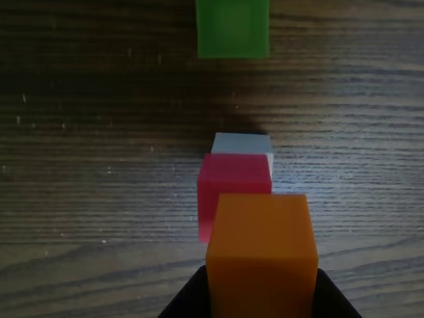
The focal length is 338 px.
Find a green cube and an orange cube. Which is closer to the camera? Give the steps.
Green cube: at (233, 19), depth ≈ 11.8 cm
Orange cube: at (261, 253), depth ≈ 8.0 cm
Compare the depths: 8.0 < 11.8
Answer: orange cube
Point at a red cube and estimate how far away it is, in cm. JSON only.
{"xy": [234, 182], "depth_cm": 11.3}
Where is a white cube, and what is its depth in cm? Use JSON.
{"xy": [242, 143], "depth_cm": 15.0}
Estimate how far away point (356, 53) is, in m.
0.151
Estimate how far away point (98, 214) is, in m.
0.175
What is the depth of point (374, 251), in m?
0.190
